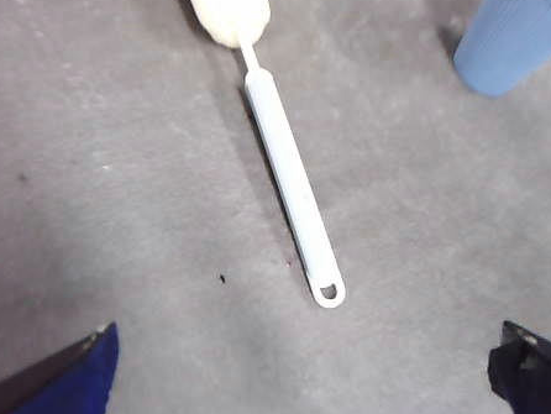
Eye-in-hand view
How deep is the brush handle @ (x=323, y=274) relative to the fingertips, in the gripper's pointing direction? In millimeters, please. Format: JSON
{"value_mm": 201}
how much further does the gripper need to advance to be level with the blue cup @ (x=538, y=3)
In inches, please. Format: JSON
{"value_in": 11.7}
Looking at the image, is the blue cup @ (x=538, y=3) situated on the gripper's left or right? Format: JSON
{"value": "right"}
